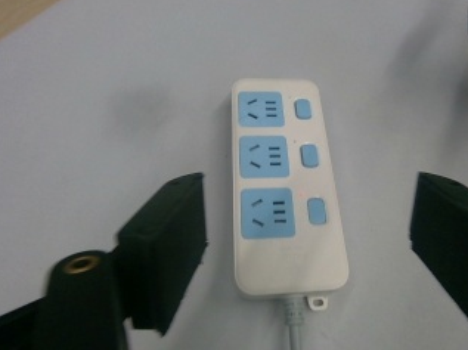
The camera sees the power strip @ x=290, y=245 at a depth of 0.201 m.
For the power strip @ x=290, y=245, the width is 0.069 m.
